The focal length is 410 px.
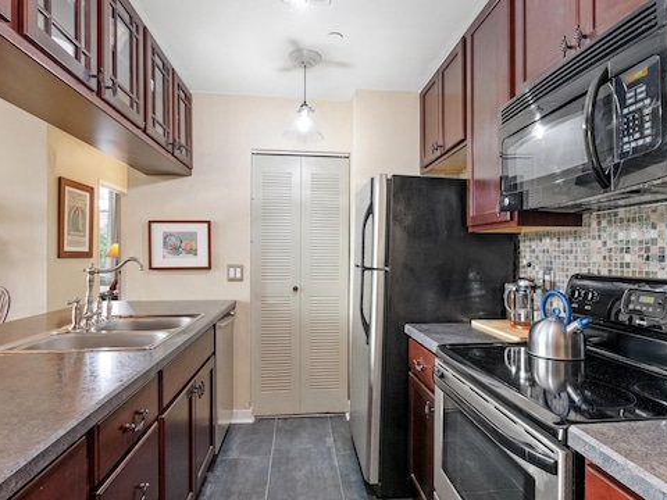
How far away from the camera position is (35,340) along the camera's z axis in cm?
160

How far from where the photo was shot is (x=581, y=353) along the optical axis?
1.27m

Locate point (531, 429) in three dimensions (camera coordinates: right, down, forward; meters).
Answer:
(0.45, 0.41, 0.92)

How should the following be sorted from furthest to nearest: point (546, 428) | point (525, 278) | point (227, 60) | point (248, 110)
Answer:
point (248, 110), point (227, 60), point (525, 278), point (546, 428)

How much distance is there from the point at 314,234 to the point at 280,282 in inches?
17.8

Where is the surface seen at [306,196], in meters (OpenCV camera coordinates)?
(-0.20, -0.41, 3.16)

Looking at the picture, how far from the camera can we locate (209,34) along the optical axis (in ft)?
7.46

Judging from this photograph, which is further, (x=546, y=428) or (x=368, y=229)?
(x=368, y=229)

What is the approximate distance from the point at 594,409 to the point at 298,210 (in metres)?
2.50

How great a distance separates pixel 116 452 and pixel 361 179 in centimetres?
225

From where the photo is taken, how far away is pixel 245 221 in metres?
3.12

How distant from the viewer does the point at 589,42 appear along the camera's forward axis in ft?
3.76

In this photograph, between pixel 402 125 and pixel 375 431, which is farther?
pixel 402 125

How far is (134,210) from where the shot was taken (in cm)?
306

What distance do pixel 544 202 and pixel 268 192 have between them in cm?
217

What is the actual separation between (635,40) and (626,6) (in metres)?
0.16

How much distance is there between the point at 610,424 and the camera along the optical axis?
804 millimetres

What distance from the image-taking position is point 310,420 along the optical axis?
10.1ft

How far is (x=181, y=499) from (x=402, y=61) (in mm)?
2565

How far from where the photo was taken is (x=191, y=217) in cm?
311

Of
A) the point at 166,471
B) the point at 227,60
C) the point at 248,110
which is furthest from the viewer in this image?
the point at 248,110

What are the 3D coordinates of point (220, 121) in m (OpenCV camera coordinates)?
(-0.84, -0.96, 3.11)

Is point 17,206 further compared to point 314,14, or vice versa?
point 17,206
